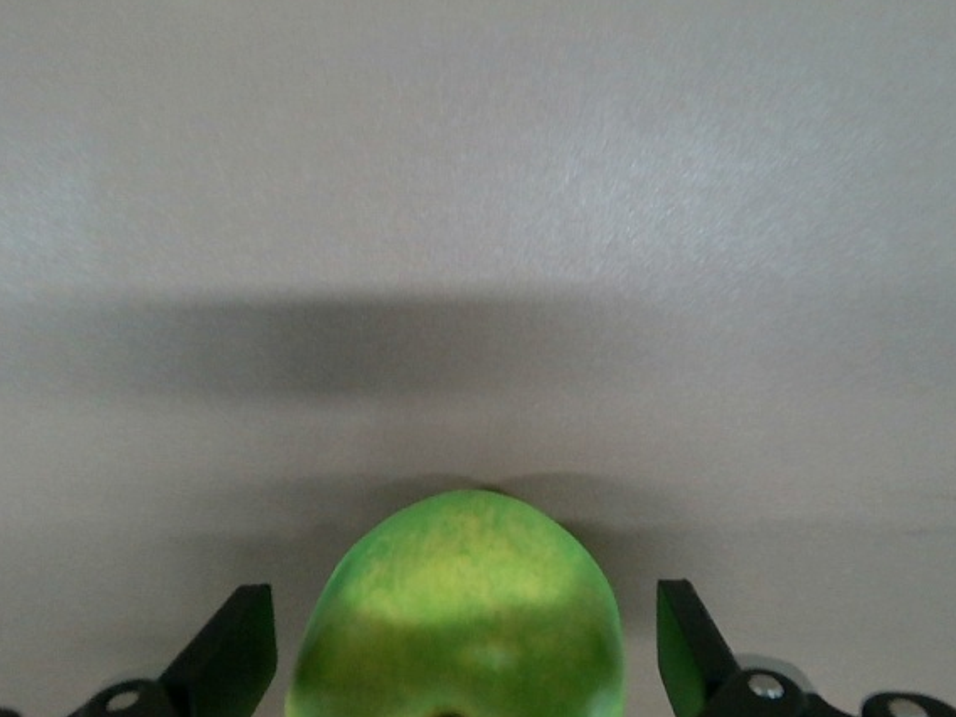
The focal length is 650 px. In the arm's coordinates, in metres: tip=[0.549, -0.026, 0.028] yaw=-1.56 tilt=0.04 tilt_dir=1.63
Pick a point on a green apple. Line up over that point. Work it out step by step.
Green apple: at (465, 625)
Spot straight below the gripper: (466, 594)
Offset right in the image ≈ 0.003 m
Offset up in the image ≈ 0.009 m (measured in the arm's xy plane; from this camera angle, the point appears below the landing spot)
Image right, in the arm's axes = (cos(yaw), sin(yaw)) = (cos(-1.56), sin(-1.56)) = (0.011, -1.000)
Image up, in the arm's axes = (-sin(yaw), cos(yaw)) = (1.000, 0.011)
Move = offset right × image right + offset up × image up = 0.003 × (0.011, -1.000) + 0.009 × (1.000, 0.011) = (0.009, -0.003) m
Target = tip + move = (0.549, -0.026) + (0.009, -0.003) = (0.558, -0.029) m
Distance to move = √(0.009² + (-0.003)²) = 0.009 m
Lined up already (within 0.02 m)? 0.009 < 0.02, so yes
